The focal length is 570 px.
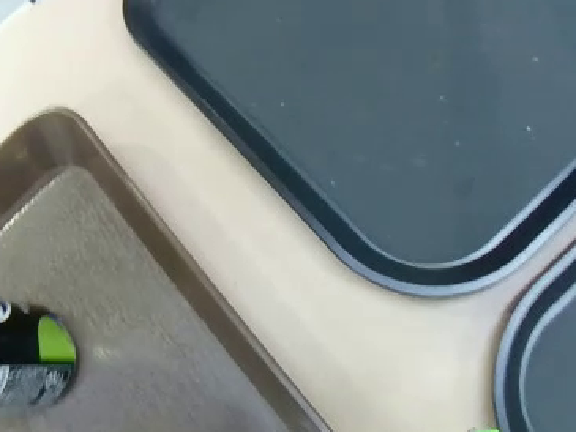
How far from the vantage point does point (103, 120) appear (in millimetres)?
288

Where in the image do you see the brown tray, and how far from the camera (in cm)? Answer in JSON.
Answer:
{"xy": [112, 268], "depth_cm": 26.5}

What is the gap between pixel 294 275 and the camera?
0.255 metres

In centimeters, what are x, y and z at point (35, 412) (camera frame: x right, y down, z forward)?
(-12.8, 9.5, 25.4)

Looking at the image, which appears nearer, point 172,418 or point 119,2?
point 172,418

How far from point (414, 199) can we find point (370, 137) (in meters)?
0.036

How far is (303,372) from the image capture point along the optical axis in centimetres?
24.4

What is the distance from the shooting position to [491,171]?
251 millimetres

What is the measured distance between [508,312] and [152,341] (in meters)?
0.163

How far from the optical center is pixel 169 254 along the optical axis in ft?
0.861

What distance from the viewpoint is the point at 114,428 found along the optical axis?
0.809 ft

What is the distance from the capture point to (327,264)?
0.254 meters

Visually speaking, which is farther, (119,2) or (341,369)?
(119,2)

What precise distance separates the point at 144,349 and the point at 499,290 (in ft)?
0.540

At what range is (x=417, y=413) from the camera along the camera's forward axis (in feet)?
0.764

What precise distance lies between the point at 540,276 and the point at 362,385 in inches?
3.73

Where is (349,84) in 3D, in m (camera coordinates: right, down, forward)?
(0.029, -0.064, 0.270)
